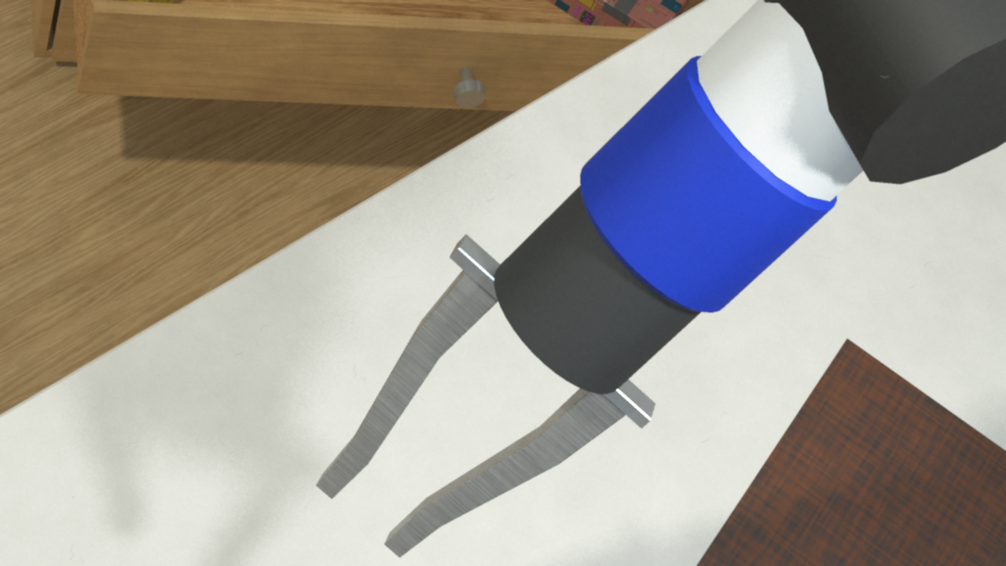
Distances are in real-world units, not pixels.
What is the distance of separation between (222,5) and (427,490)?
2.882 ft

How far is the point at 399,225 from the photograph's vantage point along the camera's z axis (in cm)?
112.2

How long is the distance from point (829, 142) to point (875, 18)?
0.054m

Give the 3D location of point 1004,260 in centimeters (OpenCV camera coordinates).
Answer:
(27.6, -1.2, 122.2)

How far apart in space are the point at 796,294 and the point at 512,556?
0.232 metres

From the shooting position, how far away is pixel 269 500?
1.022 m

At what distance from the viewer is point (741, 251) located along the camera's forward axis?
0.779 metres

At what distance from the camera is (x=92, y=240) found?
1.844 meters

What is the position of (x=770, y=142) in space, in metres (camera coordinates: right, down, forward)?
(0.091, -0.048, 0.757)

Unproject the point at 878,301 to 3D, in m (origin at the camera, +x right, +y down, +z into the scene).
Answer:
(0.200, 0.010, 1.183)

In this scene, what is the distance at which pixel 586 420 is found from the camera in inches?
33.28

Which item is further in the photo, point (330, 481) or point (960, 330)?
point (960, 330)

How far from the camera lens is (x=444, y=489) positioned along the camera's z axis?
88.1 cm

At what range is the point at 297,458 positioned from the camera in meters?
1.037

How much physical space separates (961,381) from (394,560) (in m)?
0.336

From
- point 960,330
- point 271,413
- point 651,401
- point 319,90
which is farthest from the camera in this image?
point 319,90

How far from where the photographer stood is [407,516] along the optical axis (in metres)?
0.891

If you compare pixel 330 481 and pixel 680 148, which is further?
pixel 330 481

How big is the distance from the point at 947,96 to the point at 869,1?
0.040 metres

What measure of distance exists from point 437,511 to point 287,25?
2.951ft

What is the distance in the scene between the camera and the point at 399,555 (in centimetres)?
89.0

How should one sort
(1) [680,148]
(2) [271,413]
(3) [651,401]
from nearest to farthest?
(1) [680,148]
(3) [651,401]
(2) [271,413]

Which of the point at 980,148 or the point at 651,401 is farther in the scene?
the point at 651,401
